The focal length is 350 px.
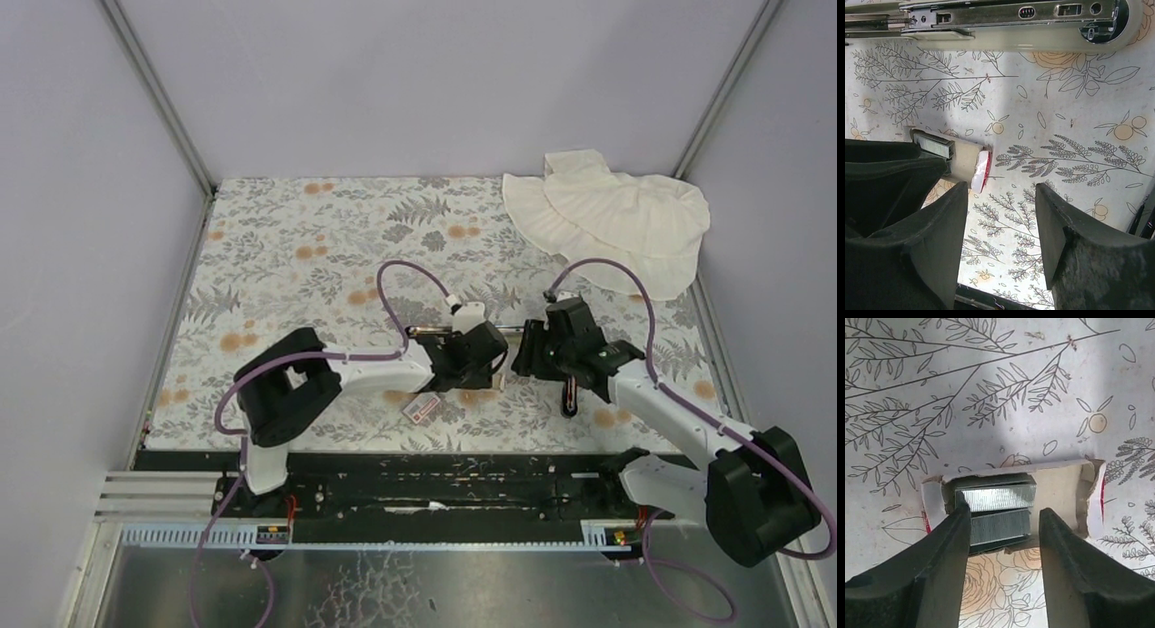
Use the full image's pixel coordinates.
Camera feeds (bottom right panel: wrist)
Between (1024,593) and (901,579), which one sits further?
(1024,593)

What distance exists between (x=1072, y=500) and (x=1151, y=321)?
0.290 feet

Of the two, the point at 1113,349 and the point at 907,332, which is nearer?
the point at 907,332

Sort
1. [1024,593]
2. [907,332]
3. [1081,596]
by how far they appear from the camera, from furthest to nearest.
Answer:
[1024,593] > [907,332] > [1081,596]

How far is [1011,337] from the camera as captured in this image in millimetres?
142

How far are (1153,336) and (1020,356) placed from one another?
0.211 feet

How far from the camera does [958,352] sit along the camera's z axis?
0.139 meters

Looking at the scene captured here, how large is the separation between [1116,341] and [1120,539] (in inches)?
3.90

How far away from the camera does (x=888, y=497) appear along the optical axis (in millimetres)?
147

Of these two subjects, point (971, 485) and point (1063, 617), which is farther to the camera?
point (971, 485)

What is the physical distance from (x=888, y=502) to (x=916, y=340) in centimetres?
6.6

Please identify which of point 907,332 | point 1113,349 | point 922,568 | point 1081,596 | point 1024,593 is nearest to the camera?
point 1081,596

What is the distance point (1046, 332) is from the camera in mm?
145

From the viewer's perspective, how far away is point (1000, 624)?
180 millimetres

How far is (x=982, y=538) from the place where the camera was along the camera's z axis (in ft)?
0.494

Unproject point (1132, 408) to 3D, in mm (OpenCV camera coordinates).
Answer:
(63, -31, 165)

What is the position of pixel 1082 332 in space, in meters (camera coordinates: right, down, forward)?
(0.035, -0.060, 0.149)

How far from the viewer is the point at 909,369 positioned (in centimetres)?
13.6

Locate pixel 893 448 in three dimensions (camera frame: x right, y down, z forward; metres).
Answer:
(-0.042, -0.010, 0.142)

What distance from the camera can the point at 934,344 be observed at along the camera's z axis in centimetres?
13.6

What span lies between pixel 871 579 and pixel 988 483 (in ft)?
0.249

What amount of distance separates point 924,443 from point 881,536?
4.4 cm

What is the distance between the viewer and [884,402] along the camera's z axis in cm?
13.7
